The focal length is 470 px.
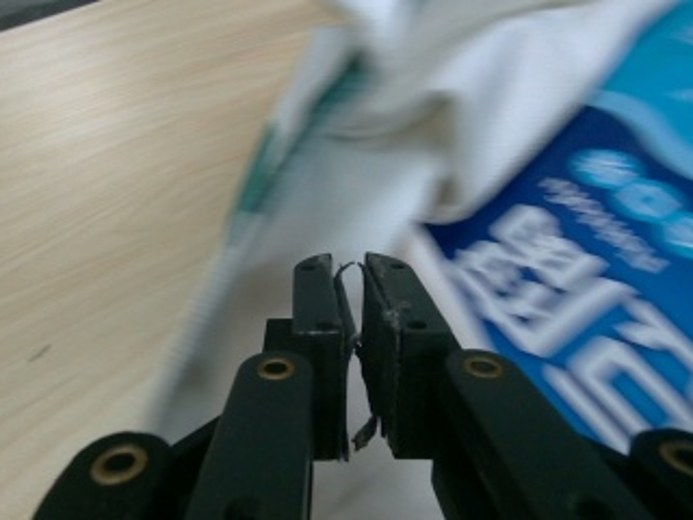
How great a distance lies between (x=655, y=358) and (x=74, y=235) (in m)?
0.227

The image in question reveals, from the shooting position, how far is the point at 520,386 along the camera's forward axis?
0.215 feet

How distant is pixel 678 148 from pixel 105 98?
0.260m

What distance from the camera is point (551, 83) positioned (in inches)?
5.90

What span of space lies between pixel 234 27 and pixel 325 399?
273 millimetres

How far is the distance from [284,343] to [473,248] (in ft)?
0.284

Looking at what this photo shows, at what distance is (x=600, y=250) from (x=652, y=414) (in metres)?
0.047

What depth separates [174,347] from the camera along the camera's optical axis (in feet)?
0.625

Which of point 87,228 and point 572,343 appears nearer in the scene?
point 572,343

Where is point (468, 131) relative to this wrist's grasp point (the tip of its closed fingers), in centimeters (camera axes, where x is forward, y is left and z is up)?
(2.1, -3.3, 4.4)

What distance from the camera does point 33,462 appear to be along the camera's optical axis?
0.166 m

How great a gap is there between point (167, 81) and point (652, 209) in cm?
23.8

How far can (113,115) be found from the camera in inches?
9.57

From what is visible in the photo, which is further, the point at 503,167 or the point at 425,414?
the point at 503,167

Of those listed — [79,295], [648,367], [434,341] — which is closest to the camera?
[434,341]

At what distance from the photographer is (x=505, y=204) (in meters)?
0.153

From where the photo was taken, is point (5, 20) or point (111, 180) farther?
point (5, 20)

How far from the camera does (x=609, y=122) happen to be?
16.2 centimetres

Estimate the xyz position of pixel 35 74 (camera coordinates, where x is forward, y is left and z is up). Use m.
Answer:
(0.251, 0.175, 0.104)

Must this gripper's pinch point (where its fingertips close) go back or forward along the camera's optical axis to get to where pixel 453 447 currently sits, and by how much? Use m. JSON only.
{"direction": "back", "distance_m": 0.045}

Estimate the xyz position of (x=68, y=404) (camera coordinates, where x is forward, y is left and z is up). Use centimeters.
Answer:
(17.6, 11.0, -5.7)

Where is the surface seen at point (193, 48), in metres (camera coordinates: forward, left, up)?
(0.271, 0.091, 0.125)

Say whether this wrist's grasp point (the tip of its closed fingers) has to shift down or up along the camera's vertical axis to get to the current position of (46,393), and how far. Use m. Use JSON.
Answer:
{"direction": "down", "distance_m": 0.045}

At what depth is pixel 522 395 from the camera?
0.208ft

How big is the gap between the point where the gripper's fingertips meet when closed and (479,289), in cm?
4.9

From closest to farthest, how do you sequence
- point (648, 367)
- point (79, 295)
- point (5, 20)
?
point (648, 367) → point (79, 295) → point (5, 20)

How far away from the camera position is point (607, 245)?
146 millimetres
